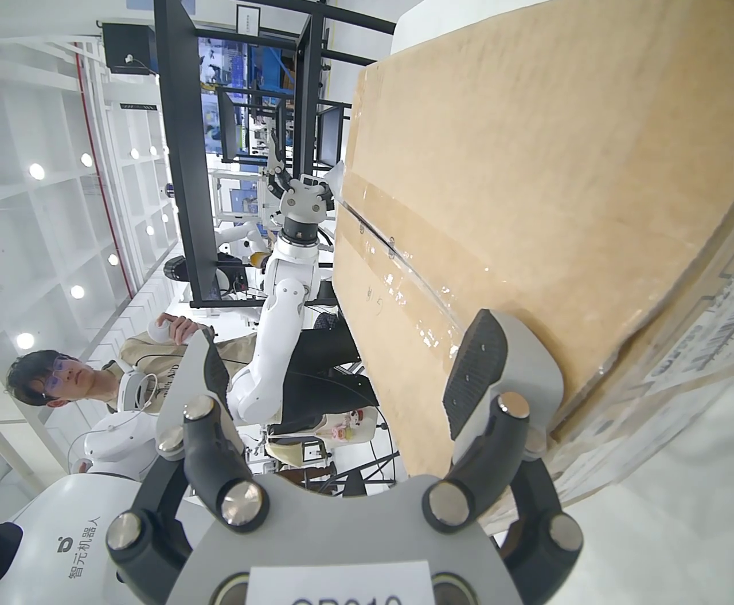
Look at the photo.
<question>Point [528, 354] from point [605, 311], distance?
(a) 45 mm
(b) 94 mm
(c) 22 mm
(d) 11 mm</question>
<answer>c</answer>
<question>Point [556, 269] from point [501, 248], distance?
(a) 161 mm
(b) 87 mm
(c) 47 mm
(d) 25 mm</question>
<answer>d</answer>
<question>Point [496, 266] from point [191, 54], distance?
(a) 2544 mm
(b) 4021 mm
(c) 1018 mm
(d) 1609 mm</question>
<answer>c</answer>
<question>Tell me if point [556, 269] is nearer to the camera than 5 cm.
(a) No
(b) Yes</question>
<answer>a</answer>
